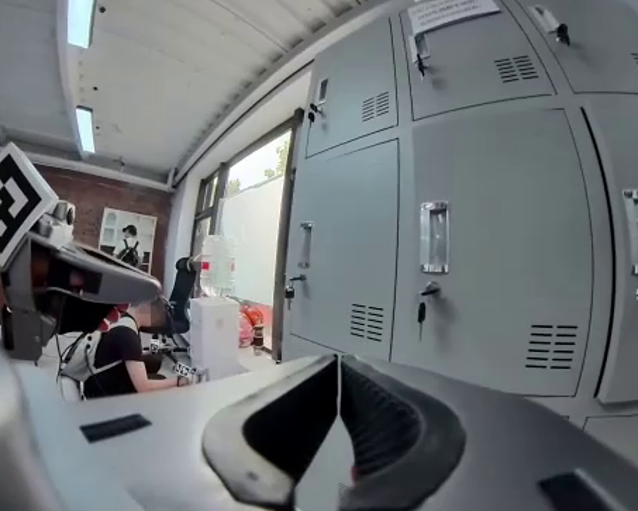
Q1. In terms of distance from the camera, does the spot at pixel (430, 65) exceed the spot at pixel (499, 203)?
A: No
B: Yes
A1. B

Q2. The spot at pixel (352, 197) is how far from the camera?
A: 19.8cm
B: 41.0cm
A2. B

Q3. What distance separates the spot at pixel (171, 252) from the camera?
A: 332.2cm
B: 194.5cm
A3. A

